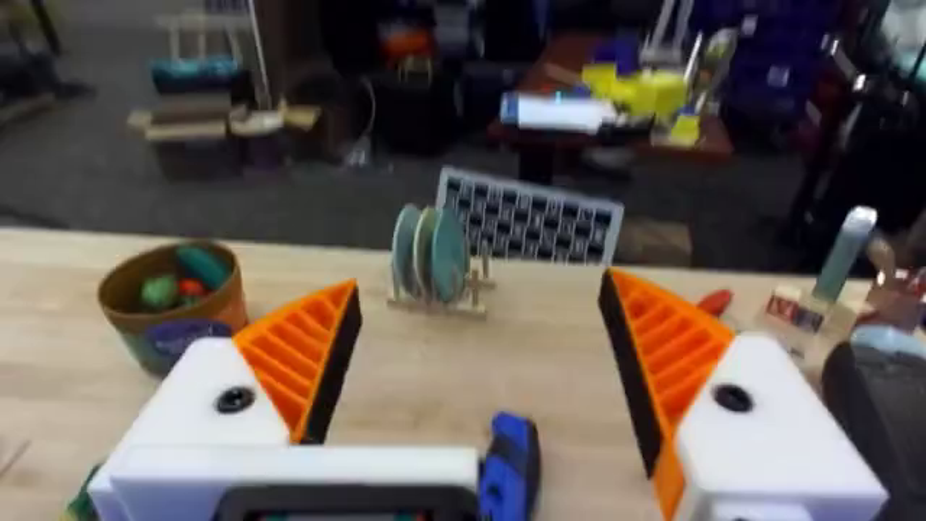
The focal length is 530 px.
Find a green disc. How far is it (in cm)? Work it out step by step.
Pixel: (407, 223)
Edge pixels: (405, 289), (406, 204)
Size in the image = sqrt((406 - 405)^2 + (289 - 204)^2) = 85 px
Physical size: about 10.9 cm
Distance from the camera = focal length * physical size / size in the image = 530 * 10.9 / 85 = 68.0 cm
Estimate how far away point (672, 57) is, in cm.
236.1
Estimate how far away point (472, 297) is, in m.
0.681
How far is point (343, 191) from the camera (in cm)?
310.0
